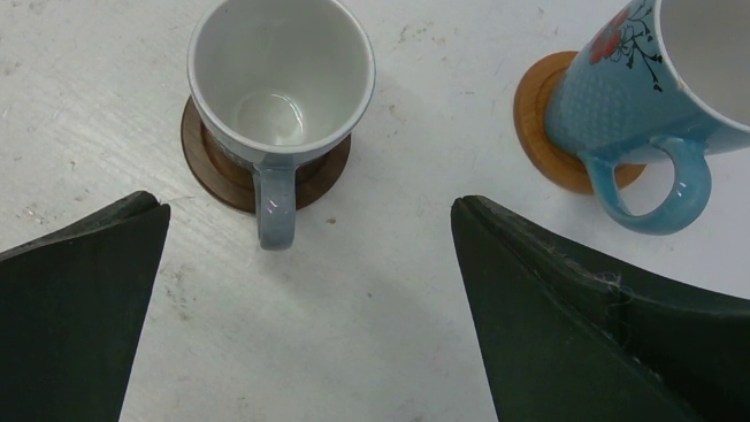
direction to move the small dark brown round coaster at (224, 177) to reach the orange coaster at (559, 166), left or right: right
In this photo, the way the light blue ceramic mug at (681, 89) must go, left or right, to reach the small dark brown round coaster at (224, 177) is left.
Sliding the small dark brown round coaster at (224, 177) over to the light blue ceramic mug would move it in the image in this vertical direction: up.
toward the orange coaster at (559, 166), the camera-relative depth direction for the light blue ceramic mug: farther
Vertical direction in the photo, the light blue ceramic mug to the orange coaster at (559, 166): down.
